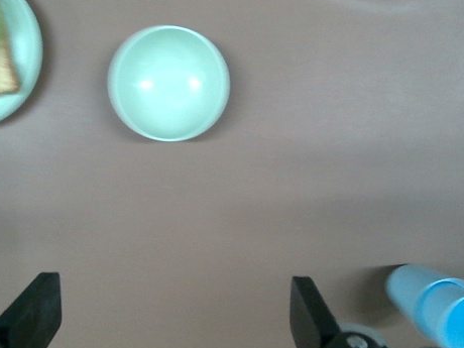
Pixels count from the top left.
In this image, the light-blue cup @ (463, 319) sits on the gripper's right.
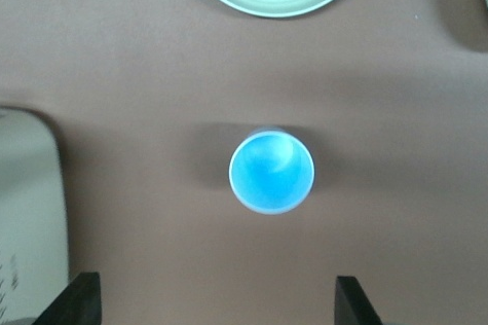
In this image, the light-blue cup @ (271, 167) sits on the gripper's right.
